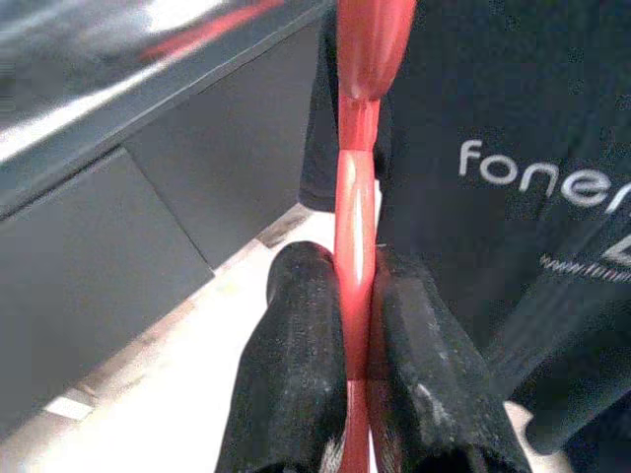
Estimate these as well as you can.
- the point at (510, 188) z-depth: 0.288 m
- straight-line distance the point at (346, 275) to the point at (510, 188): 0.245 m
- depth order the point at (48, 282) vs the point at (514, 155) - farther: the point at (48, 282)
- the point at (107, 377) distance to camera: 0.871 m
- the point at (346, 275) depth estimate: 0.086 m
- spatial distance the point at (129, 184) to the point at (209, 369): 0.500 m
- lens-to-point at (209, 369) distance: 0.846 m
